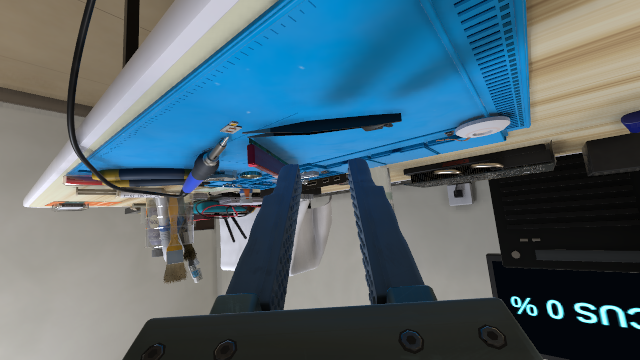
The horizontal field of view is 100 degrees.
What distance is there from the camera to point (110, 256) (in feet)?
5.508

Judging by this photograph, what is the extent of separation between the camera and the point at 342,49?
0.122 meters

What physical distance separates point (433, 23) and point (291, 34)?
0.057 m

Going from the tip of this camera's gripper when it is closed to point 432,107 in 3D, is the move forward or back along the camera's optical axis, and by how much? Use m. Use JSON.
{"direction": "forward", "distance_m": 0.031}

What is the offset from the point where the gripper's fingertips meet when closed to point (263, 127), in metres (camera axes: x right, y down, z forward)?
(-0.047, -0.038, 0.044)

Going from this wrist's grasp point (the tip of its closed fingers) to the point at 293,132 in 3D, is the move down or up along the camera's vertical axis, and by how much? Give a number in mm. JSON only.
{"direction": "up", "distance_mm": 34}

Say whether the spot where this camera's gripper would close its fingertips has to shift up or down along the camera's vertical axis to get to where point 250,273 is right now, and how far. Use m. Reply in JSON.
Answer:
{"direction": "down", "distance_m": 0.034}

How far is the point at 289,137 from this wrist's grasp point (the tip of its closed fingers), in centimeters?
8.8

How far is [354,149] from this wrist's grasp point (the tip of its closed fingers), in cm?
14.4

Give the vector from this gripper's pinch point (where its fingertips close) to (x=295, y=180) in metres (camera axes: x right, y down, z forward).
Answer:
(-0.016, 0.004, -0.022)

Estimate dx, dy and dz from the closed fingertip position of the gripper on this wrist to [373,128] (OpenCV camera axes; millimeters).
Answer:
(44, -41, 65)

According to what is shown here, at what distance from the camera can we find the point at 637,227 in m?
0.458

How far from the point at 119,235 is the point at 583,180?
2.198 meters

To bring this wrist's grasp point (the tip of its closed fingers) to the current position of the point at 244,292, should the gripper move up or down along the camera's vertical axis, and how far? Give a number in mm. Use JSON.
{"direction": "down", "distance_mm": 37}

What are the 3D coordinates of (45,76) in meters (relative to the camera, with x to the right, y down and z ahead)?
(-1.398, -0.527, 1.365)

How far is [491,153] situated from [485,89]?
267mm

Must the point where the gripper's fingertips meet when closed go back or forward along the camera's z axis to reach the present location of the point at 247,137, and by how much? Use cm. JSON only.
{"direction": "forward", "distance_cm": 5.0}

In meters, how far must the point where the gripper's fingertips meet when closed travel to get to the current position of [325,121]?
0.055

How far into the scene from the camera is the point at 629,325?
66.5cm

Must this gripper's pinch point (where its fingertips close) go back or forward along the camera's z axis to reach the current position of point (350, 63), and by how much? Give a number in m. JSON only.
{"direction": "back", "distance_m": 0.034}
